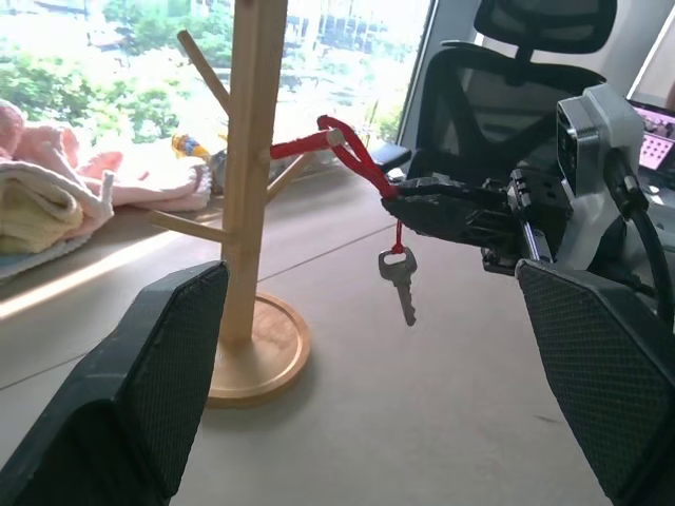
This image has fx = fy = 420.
[request] Work out how far the spot at pixel <387, 351> is from the camera's viewpoint. (in centimetres)
[reply] 38.8 cm
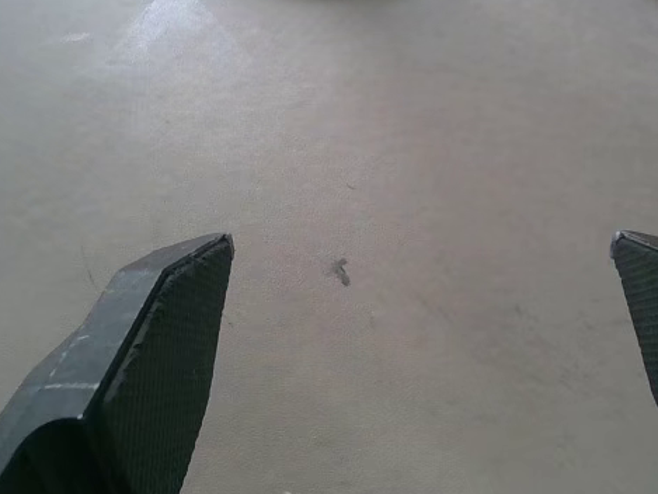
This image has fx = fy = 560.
[request] Work out how far the spot at pixel <383, 337> is from the camera's viewpoint. (in centimetres)
[reply] 15.7 cm
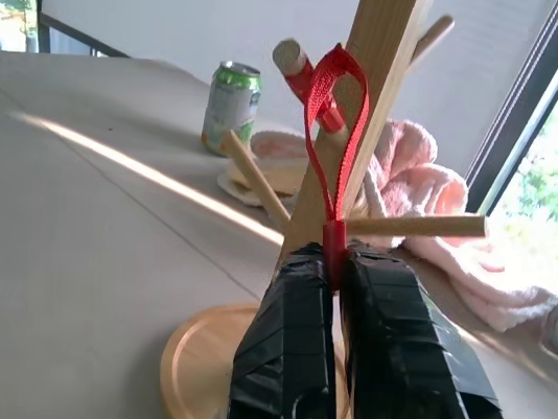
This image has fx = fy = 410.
[request] Work out how far the red keychain at pixel <334, 115> is from the camera's viewpoint. (in centimetres)
[reply] 13.7 cm
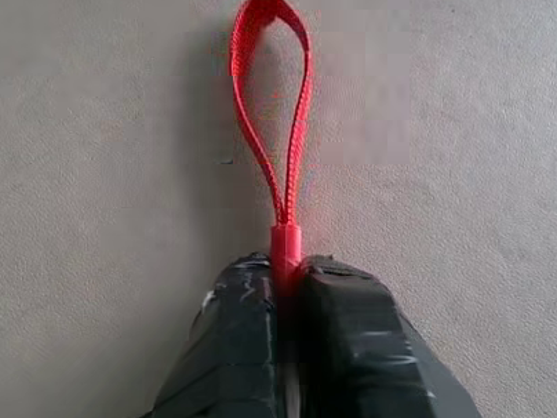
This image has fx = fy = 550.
[request] Work out how far the red keychain at pixel <272, 93> is from the camera's viewpoint. (in centimetres)
[reply] 12.1 cm
